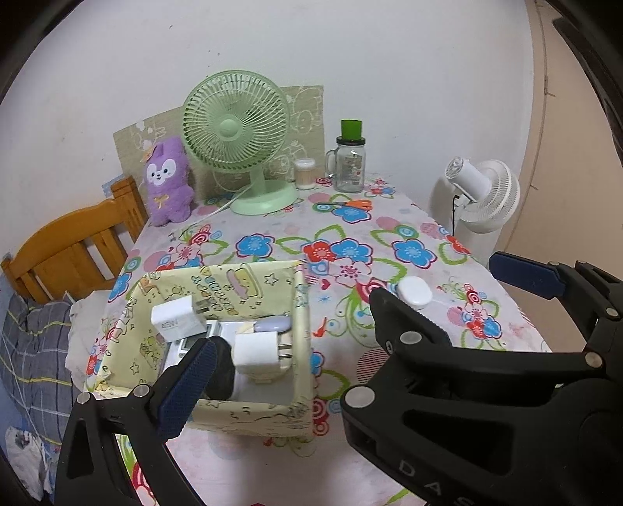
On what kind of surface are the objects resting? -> They rest on a table covered with a colourful floral cloth.
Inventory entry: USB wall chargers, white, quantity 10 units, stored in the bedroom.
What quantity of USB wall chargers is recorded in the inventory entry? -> 10 units
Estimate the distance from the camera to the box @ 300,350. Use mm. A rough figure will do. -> about 169 millimetres
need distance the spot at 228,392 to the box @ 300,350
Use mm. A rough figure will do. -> about 118 millimetres
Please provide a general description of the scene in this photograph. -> A table covered with a floral cloth holds a patterned open box containing white chargers and other small items, along with a green fan, a purple plush toy and a clear jar with a green lid. A white fan stands near the wall on the right, and a wooden headboard and bedding are visible on the left. Black gripper parts with blue pads extend into the foreground.
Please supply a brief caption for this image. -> Robot gripper above a cluttered tabletop
